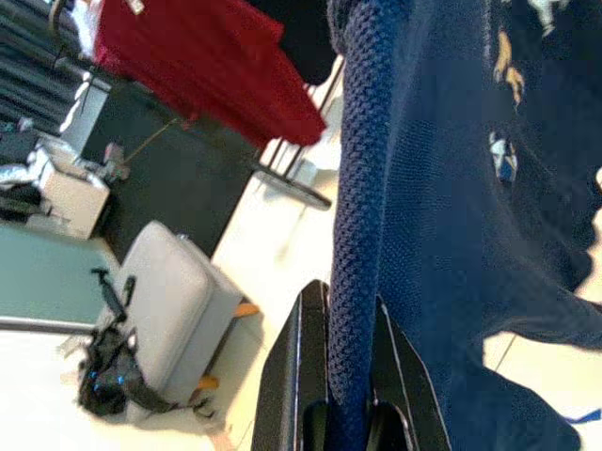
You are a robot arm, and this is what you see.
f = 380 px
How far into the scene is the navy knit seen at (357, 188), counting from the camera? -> 6.6 cm
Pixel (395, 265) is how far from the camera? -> 10.4 cm
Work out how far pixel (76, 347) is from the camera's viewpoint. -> 115.7 cm
